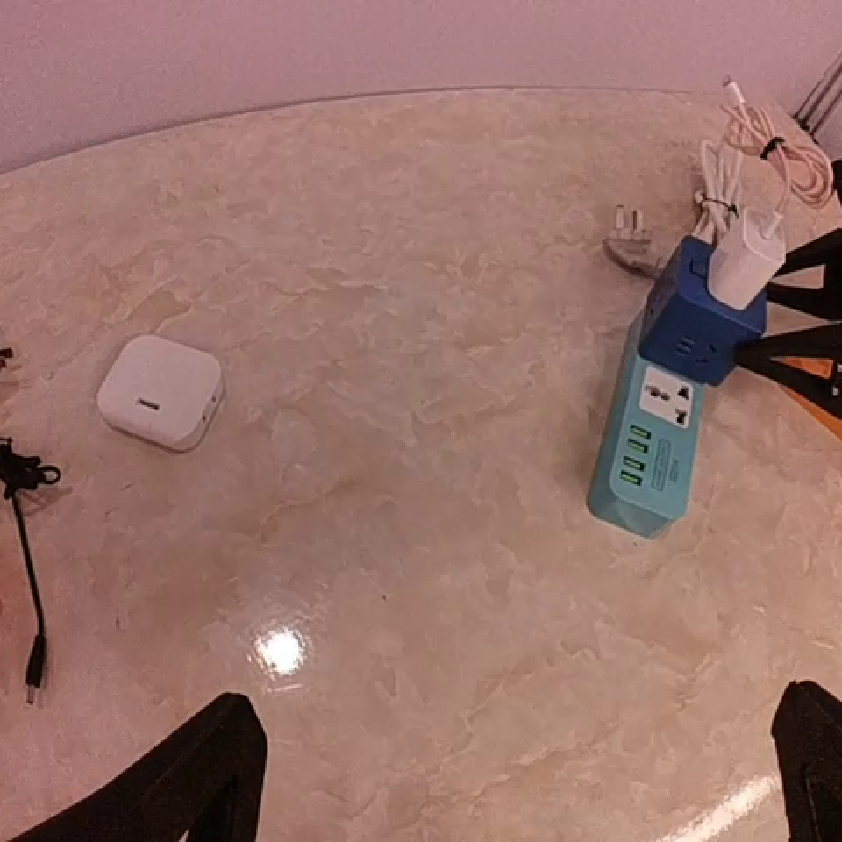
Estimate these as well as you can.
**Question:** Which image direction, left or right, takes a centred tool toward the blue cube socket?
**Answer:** right

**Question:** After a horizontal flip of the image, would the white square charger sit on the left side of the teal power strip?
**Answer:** no

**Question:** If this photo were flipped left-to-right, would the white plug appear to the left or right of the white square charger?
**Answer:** left

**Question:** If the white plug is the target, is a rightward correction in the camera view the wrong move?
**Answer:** no

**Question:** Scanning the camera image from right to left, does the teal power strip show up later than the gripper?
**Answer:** no

